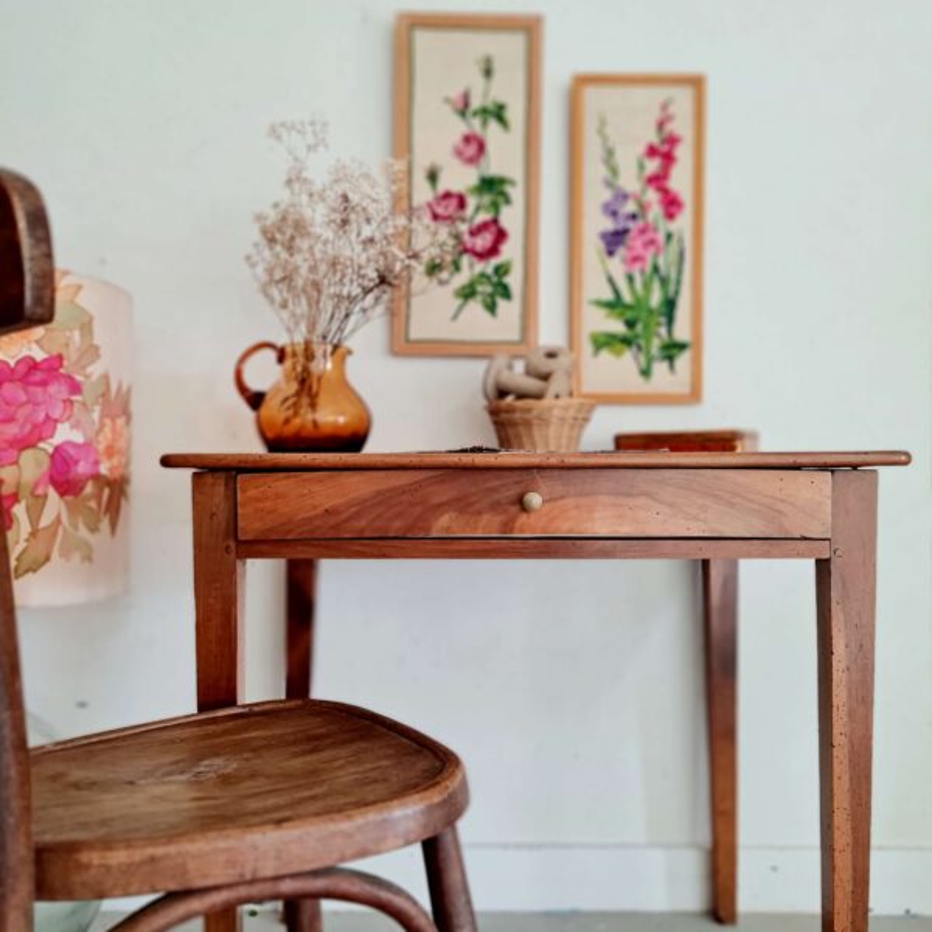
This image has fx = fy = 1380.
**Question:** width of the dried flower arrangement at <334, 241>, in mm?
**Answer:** To fit around the dried flower arrangement at <334, 241>, the fingers should spread 246 millimeters.

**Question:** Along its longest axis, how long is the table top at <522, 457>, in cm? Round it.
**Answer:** The maximum extent of the table top at <522, 457> is roughly 80 centimeters.

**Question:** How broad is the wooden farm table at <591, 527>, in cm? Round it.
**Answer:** The wooden farm table at <591, 527> measures 79 centimeters across.

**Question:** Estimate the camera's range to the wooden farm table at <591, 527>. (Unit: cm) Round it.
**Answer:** The depth of the wooden farm table at <591, 527> is 151 centimeters.

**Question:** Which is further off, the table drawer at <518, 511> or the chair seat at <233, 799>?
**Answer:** For the table drawer at <518, 511> versus the chair seat at <233, 799>, the deeper object is the table drawer.

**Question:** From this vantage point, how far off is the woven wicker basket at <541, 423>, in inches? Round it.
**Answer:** The range from the camera to the woven wicker basket at <541, 423> is 69 inches.

